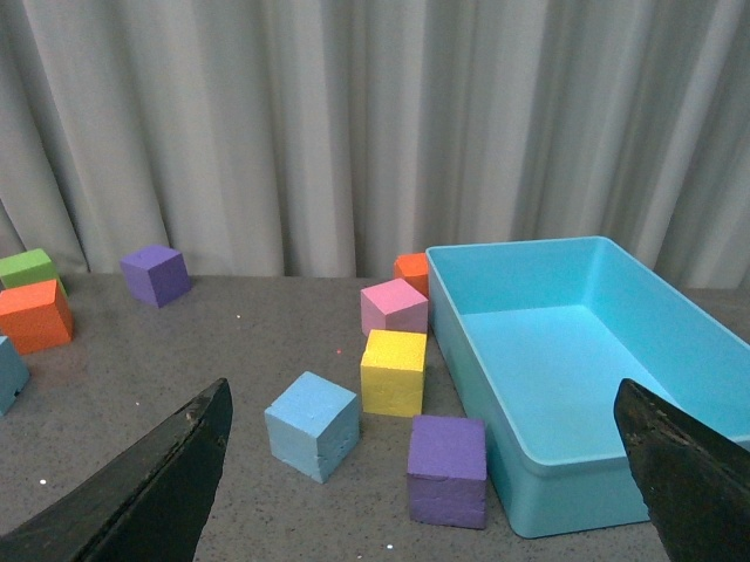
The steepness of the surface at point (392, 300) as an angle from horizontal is 1 degree.
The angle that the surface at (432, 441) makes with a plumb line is 89 degrees.
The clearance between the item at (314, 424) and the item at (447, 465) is 5.4 cm.
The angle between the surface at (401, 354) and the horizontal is 1 degree.
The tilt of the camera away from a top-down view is 60 degrees.
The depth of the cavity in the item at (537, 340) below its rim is 9.7 cm.
